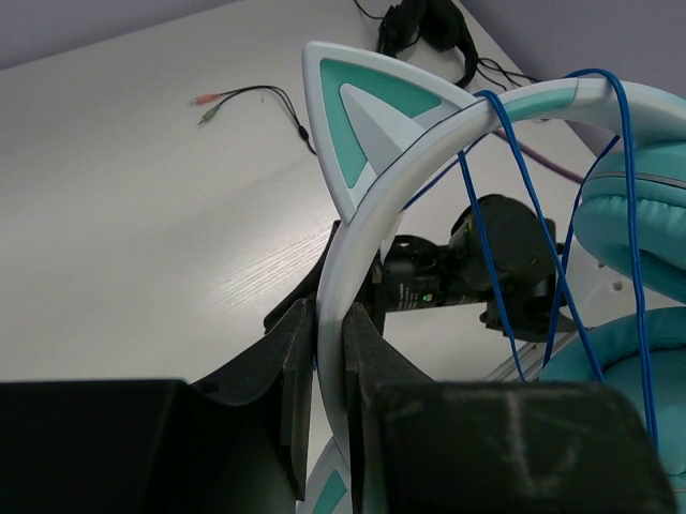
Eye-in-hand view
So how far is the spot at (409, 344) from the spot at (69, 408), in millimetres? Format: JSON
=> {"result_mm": 526}
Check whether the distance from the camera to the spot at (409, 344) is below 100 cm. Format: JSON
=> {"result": true}
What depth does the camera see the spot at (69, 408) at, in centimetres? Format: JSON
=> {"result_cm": 3.3}
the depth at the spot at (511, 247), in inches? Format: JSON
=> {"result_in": 11.8}
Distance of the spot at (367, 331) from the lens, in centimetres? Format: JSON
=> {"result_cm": 11.1}
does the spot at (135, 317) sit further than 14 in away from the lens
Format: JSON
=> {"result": true}
